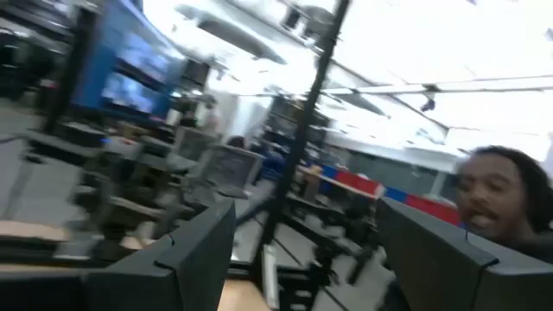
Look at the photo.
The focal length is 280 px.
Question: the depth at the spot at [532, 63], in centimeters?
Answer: 326.2

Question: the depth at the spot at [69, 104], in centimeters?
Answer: 84.3

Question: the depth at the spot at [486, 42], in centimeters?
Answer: 328.2

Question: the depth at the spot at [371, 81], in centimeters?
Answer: 458.4

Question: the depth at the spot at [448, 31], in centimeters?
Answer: 337.4

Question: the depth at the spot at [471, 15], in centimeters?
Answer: 306.3

